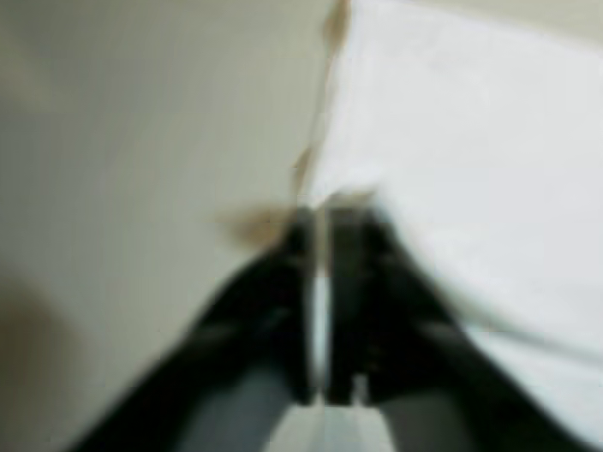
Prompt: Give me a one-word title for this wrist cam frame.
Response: Blurry

Prompt: What is the depth value of the spot at (530, 284)?
Response: 0.220 m

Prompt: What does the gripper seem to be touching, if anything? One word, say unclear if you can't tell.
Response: Unclear

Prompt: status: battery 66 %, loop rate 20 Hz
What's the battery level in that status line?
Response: The battery is at 66 %.

Prompt: From the camera, how far is the spot at (548, 162)?
Response: 0.263 m

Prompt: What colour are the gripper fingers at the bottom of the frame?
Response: The gripper fingers are mostly black.

